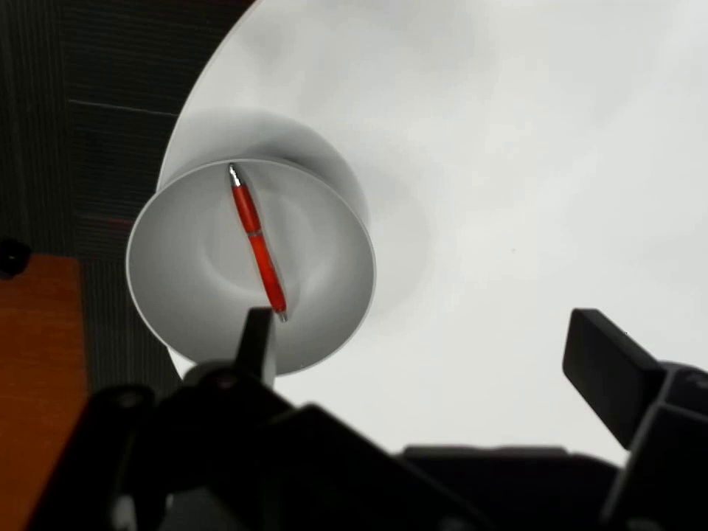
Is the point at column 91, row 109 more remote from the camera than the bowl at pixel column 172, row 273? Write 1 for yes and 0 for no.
1
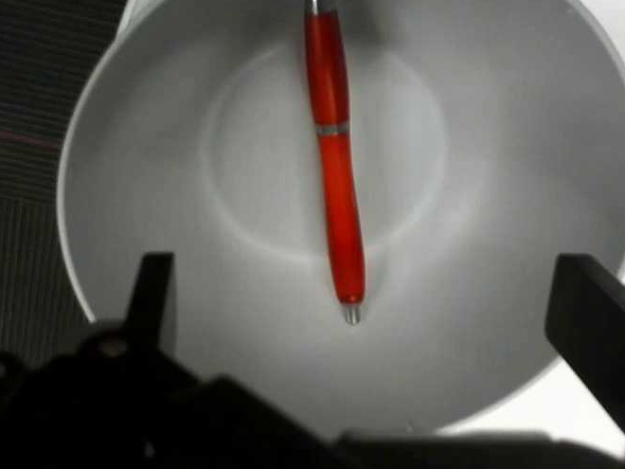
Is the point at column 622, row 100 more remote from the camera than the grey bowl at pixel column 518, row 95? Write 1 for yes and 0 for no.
0
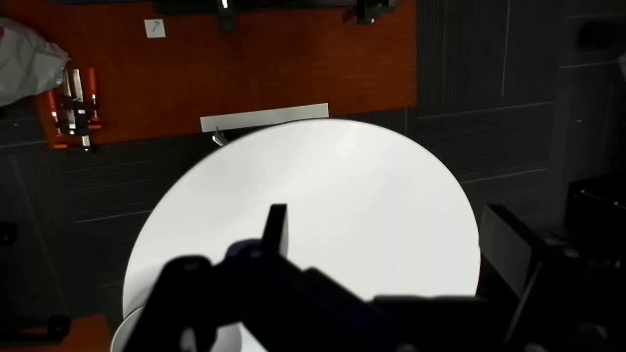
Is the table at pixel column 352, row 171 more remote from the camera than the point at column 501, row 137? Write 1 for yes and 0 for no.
0
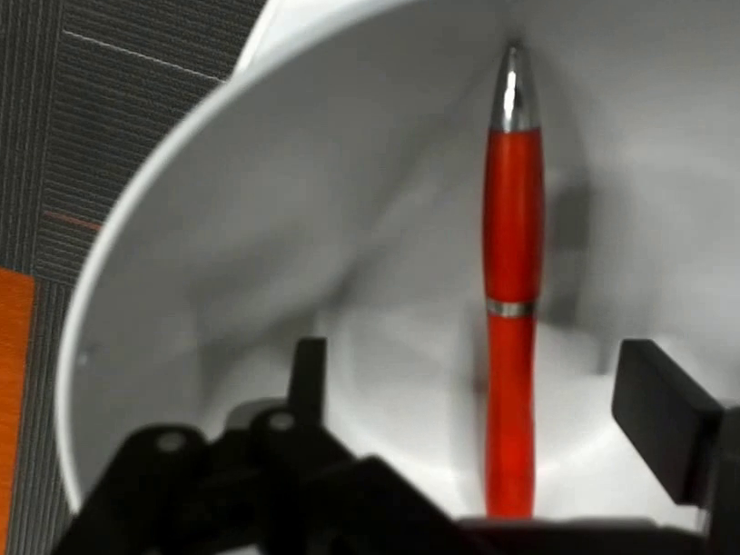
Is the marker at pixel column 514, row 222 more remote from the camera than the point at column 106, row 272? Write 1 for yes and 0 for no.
1
